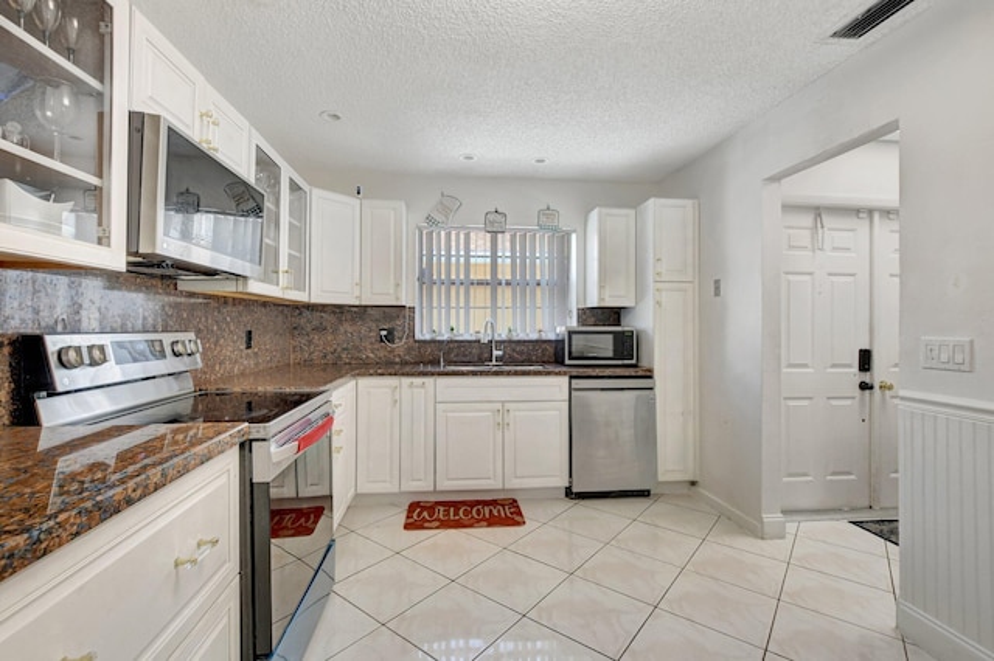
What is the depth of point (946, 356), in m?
1.571
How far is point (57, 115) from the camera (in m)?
1.121
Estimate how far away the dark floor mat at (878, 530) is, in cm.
263.0
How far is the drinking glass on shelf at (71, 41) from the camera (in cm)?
113.8
